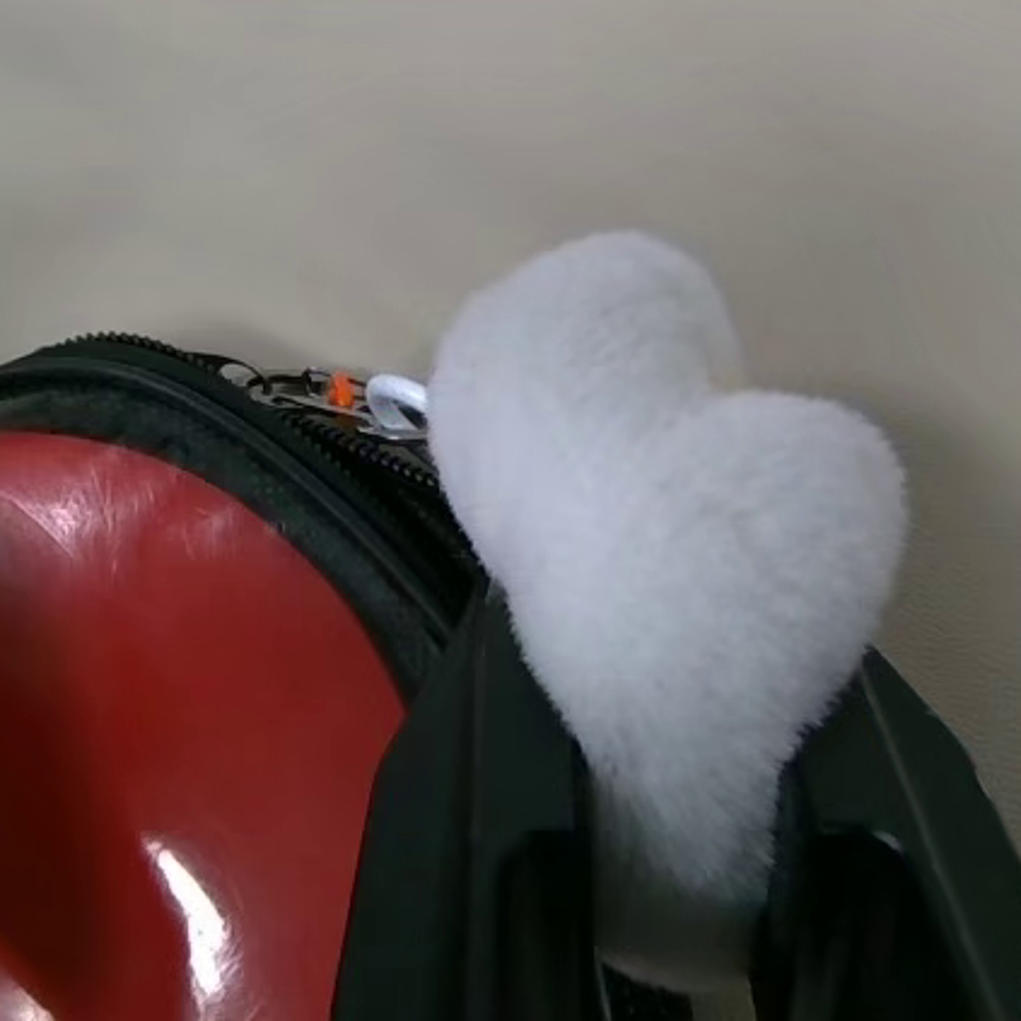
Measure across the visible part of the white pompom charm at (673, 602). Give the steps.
True size: about 2.8 cm
Endpoints: (525, 654), (908, 520)
Size in the image = sqrt((908 - 525)^2 + (654 - 520)^2) = 406 px
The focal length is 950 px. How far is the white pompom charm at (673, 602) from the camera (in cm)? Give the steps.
Distance from the camera = focal length * true size / size in the image = 950 * 2.8 / 406 = 6.6 cm
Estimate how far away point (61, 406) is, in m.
0.128
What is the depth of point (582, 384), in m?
0.069
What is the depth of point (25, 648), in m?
0.122
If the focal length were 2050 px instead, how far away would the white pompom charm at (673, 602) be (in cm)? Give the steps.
Distance from the camera = focal length * true size / size in the image = 2050 * 2.8 / 406 = 14.1 cm
